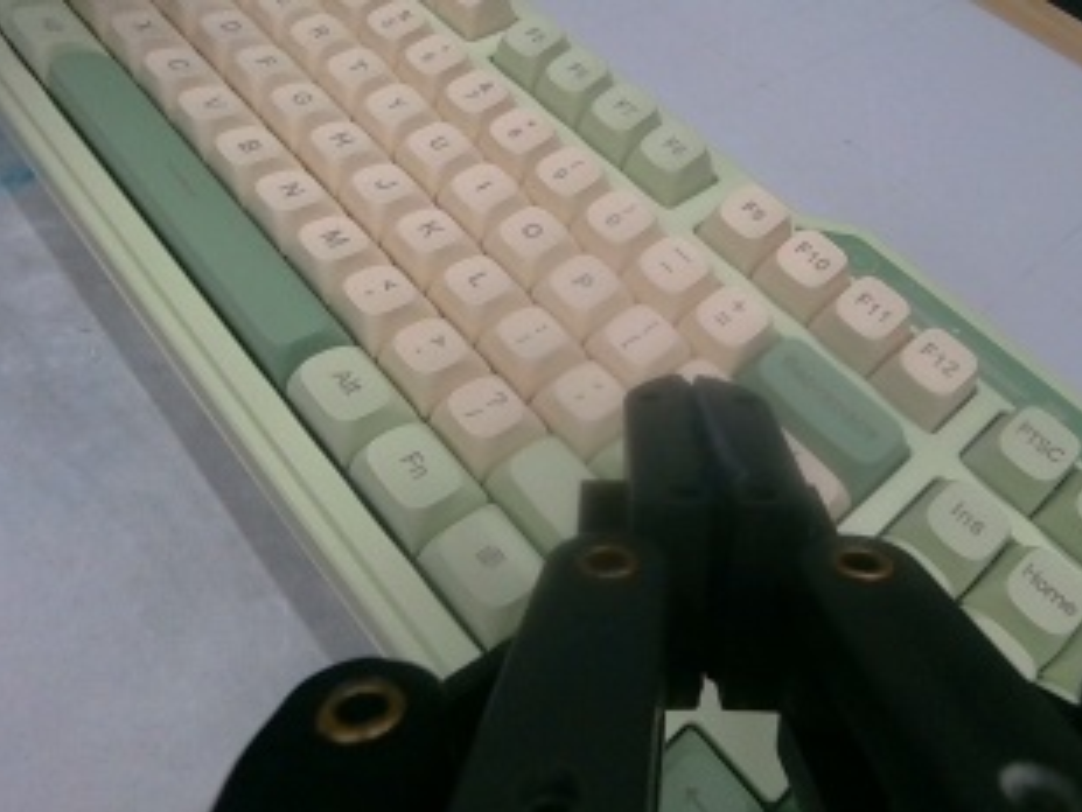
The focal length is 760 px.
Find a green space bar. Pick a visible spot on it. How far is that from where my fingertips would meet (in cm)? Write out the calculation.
Where the fingertips would meet: at (685, 464), depth ≈ 11.2 cm
Green space bar: at (253, 288), depth ≈ 16.1 cm
Forward = object depth - fingertip depth = 16.1 - 11.2 = 4.9 cm
Right of the fingertips ≈ -8.7 cm
Down from the fingertips ≈ -3.4 cm
Distance = √(forward² + right² + down²) = √(4.9² + (-8.7)² + (-3.4)²) = 10.5 cm
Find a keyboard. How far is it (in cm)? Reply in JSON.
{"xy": [421, 236], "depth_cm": 17.4}
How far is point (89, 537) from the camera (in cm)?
15.4
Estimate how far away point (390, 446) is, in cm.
14.4
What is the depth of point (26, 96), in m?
0.191
